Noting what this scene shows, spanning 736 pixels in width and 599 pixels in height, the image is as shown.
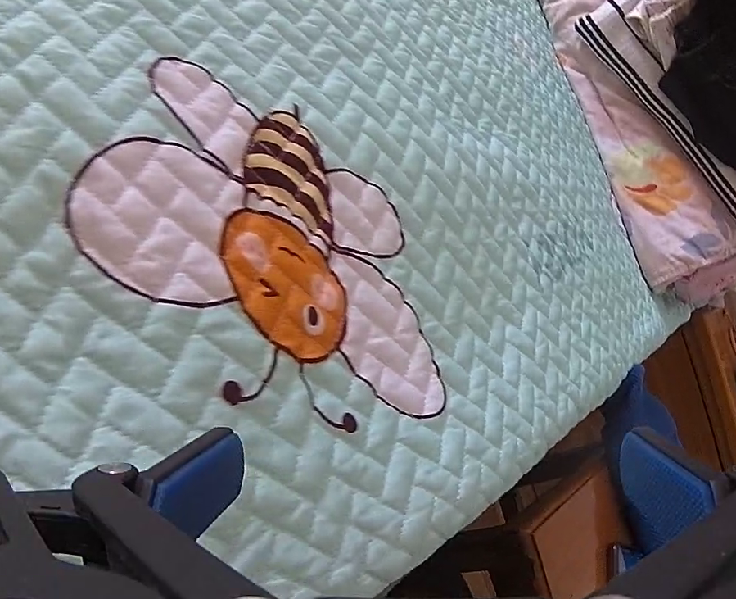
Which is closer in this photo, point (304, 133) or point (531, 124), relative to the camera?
point (304, 133)

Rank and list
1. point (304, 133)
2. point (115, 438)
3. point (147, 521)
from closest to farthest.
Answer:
1. point (147, 521)
2. point (115, 438)
3. point (304, 133)

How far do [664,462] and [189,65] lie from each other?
231mm

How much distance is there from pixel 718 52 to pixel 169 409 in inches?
28.89

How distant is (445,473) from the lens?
0.280 meters

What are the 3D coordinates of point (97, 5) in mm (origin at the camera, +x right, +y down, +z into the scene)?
(-114, -118, 213)

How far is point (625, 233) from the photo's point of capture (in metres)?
0.667

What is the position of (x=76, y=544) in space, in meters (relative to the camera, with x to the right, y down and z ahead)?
(-0.052, 0.042, 0.092)

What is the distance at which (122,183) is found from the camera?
0.202 metres

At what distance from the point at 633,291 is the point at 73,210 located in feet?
1.878

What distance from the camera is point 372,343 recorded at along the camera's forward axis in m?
0.274

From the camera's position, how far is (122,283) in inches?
7.52

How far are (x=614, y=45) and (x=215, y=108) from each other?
1.942ft

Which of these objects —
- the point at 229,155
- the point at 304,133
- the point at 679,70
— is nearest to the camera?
the point at 229,155

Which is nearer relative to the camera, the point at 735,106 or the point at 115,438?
the point at 115,438

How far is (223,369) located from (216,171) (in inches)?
3.13

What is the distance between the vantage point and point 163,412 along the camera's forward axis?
188 mm

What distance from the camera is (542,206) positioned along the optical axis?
0.482 meters

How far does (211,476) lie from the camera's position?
0.130m

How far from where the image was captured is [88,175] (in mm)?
192

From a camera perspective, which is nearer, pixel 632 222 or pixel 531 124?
pixel 531 124

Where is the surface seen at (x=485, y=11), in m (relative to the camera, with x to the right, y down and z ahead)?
(0.112, -0.287, 0.553)

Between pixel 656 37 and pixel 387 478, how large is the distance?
62.9cm
